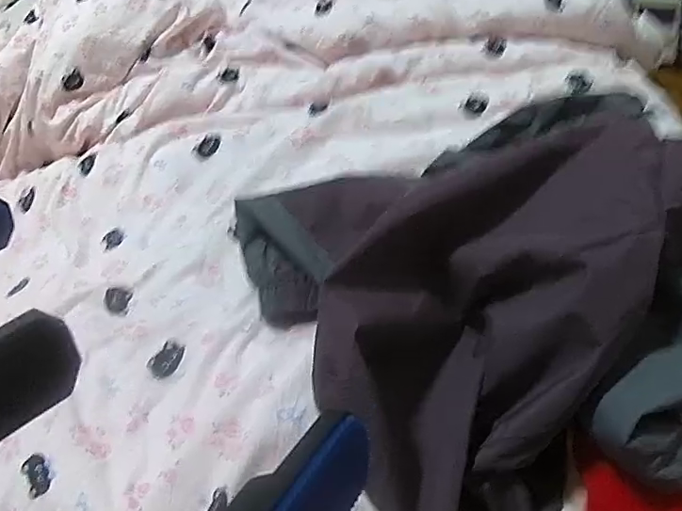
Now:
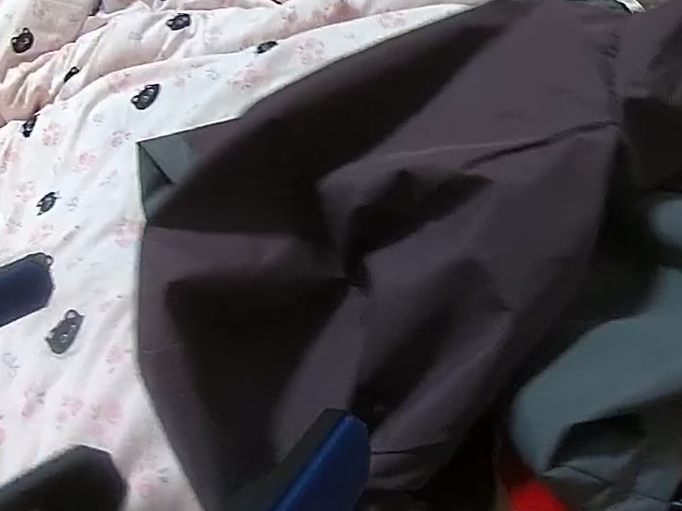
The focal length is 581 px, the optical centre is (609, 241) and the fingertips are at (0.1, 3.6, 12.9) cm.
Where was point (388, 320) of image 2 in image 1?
[507, 351]
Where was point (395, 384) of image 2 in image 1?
[509, 395]
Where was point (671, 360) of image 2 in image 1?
out of view
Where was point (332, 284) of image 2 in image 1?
[454, 326]
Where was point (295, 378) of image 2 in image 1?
[427, 395]
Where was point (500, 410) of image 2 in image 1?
[585, 410]
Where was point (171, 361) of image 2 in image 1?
[359, 385]
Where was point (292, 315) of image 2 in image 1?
[424, 348]
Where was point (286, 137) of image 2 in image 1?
[426, 224]
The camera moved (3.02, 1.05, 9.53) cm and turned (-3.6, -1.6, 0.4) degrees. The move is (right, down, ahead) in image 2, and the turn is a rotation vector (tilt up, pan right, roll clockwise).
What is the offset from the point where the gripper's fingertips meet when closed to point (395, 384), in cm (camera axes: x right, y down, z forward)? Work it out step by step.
Match in image 1: (509, 395)
Lens distortion: too large to triangulate
Depth ≈ 18.0 cm
Right of the camera ≈ -7.1 cm
Down from the camera ≈ 4.8 cm
From the fingertips = (right, down, depth) − fingertips = (-7.1, 4.8, 18.0) − (0.1, 3.6, 12.9) = (-7.2, 1.2, 5.1) cm
Between the fingers? no
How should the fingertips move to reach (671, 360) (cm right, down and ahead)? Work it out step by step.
Match in image 1: out of view, so can't triangulate
Depth ≈ 15.6 cm
Right of the camera = (x − centre x) × depth / focal length = (671 − 609) × 15.6 / 581 = 1.7 cm
Down from the camera = (y − centre y) × depth / focal length = (360 − 241) × 15.6 / 581 = 3.2 cm
From the fingertips = (right, down, depth) − fingertips = (1.7, 3.2, 15.6) − (0.1, 3.6, 12.9) = (1.6, -0.4, 2.7) cm
Between the fingers? no
